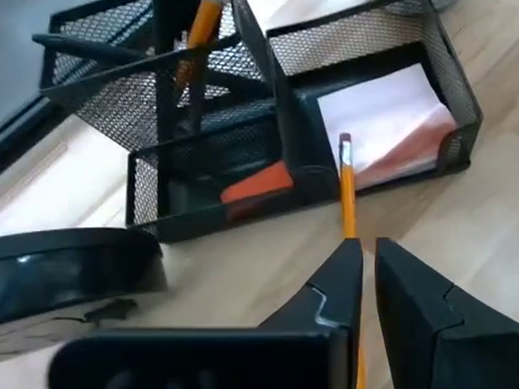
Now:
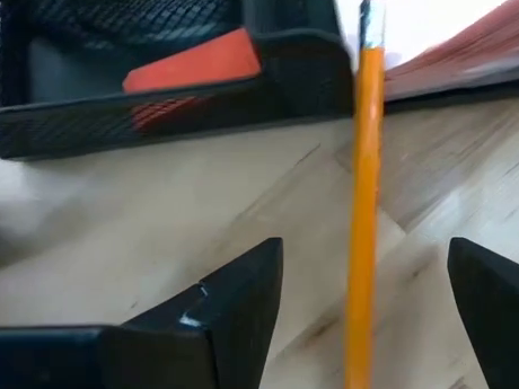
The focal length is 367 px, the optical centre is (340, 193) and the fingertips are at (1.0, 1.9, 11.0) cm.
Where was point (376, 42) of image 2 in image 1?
[348, 162]
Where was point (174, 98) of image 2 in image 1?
[246, 202]
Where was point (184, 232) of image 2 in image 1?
[255, 275]
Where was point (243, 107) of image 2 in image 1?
[284, 202]
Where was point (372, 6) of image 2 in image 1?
[344, 145]
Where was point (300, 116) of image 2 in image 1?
[315, 203]
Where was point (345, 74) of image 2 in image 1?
[336, 179]
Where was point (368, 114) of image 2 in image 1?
[347, 198]
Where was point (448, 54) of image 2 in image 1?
[387, 161]
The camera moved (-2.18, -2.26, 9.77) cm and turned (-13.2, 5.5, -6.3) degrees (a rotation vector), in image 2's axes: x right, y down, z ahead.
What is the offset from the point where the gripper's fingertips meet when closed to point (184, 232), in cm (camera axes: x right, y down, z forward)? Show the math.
Match in image 1: (255, 275)
Lens distortion: small
Without the rotation = (255, 275) rotated by (13.2, -5.5, 6.3) degrees = (215, 179)
Parallax in y = 179 − 232 = -53 px
Pixels from centre = 179 − 193 = -14 px
Depth = (focal length × move down − pixels from centre × move ahead) ÷ parallax = (367 × (-2.26) − (-14) × 9.77) ÷ (-53) = (-829.42 − (-136.78)) ÷ (-53) = -692.64 ÷ (-53) = 13.1 cm
Right of the camera = (x − centre x) × depth ÷ focal length = (184 − 340) × 13.1 ÷ 367 = -5.6 cm
Down from the camera = (y − centre y) × depth ÷ focal length = (232 − 193) × 13.1 ÷ 367 = 1.4 cm
From the fingertips = (right, down, depth) − fingertips = (-5.6, 1.4, 13.1) − (1.0, 1.9, 11.0) = (-6.6, -0.5, 2.1) cm
Is that point where the fingertips would close? no
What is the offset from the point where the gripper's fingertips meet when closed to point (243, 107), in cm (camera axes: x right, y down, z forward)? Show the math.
Match in image 1: (284, 202)
Lens distortion: small
Without the rotation = (284, 202) rotated by (13.2, -5.5, 6.3) degrees = (250, 107)
Parallax in x = 250 − 243 = 7 px, too small to triangulate
Depth ≈ 11.3 cm
Right of the camera = (x − centre x) × depth ÷ focal length = (243 − 340) × 11.3 ÷ 367 = -3.0 cm
Down from the camera = (y − centre y) × depth ÷ focal length = (107 − 193) × 11.3 ÷ 367 = -2.6 cm
From the fingertips = (right, down, depth) − fingertips = (-3.0, -2.6, 11.3) − (1.0, 1.9, 11.0) = (-4.0, -4.5, 0.3) cm
Is that point where the fingertips would close? no
